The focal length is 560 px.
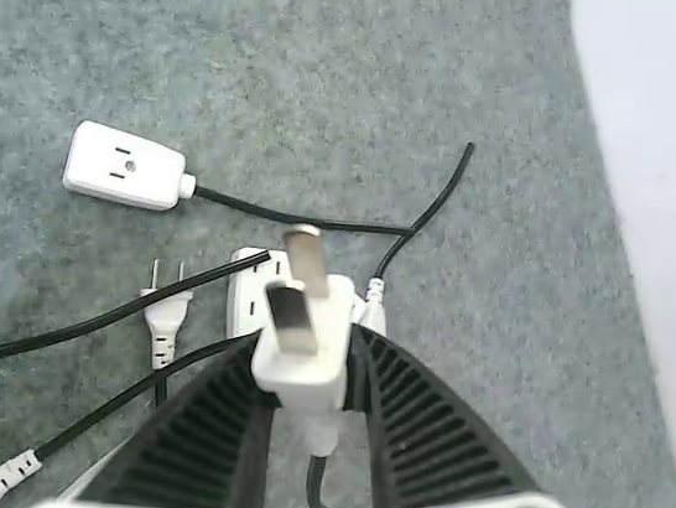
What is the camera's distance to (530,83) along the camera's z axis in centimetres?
40.4

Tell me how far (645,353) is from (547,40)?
24.8cm

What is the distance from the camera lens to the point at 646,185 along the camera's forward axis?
1.295 ft

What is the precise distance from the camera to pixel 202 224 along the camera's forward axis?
0.297 meters

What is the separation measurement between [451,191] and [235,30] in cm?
16.3

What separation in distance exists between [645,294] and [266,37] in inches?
12.87

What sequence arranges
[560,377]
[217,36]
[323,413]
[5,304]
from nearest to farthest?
[323,413] → [5,304] → [217,36] → [560,377]

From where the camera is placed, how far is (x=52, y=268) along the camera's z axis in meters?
0.266

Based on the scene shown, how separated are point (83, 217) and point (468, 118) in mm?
247

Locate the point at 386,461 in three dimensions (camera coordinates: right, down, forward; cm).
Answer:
(0.8, 3.3, 8.9)

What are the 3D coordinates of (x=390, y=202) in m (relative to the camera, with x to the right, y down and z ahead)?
(0.033, -0.032, 0.346)

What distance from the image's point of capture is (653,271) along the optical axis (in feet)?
1.327

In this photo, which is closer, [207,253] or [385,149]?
[207,253]

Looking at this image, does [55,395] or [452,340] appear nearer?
[55,395]

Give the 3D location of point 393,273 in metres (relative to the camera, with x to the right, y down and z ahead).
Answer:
(0.034, 0.012, 0.339)

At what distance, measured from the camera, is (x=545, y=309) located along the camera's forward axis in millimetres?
383

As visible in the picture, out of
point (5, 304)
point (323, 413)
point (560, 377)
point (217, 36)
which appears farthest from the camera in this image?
point (560, 377)

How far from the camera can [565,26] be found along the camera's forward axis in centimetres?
42.1

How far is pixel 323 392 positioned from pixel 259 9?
0.919ft

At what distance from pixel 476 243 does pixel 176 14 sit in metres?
0.225

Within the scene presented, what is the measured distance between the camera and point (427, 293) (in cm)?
34.7

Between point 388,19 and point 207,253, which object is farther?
point 388,19

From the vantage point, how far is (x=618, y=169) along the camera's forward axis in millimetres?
413
